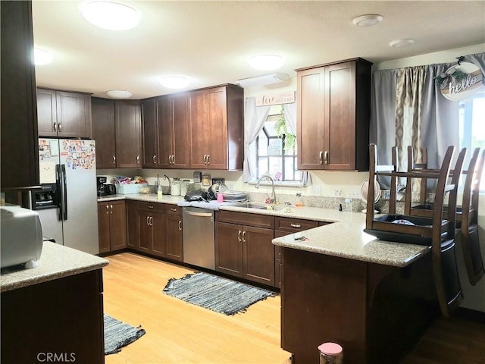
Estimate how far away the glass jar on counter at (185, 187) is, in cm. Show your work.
Endpoints: (188, 179), (181, 196)
Real size ≈ 27.1 cm
Apparent size = sqrt((188 - 181)^2 + (196 - 179)^2) = 18 px
Focal length ≈ 370 px
Depth = focal length * real size / apparent size = 370 * 27.1 / 18 = 557.1 cm
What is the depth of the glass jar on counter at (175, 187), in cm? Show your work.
Endpoints: (175, 178), (175, 196)
Real size ≈ 26.2 cm
Apparent size = 196 - 178 = 18 px
Depth = focal length * real size / apparent size = 370 * 26.2 / 18 = 538.6 cm
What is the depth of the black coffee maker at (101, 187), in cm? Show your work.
Endpoints: (102, 175), (101, 196)
Real size ≈ 31.6 cm
Apparent size = sqrt((102 - 101)^2 + (196 - 175)^2) = 21 px
Depth = focal length * real size / apparent size = 370 * 31.6 / 21 = 556.8 cm
